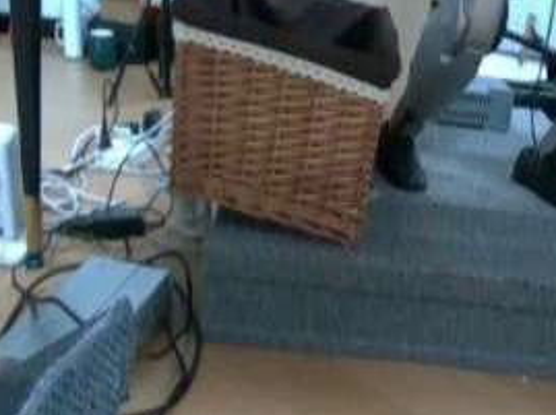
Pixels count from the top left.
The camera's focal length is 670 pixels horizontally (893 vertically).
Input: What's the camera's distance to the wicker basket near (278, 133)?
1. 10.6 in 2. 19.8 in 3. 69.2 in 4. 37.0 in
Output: 4. 37.0 in
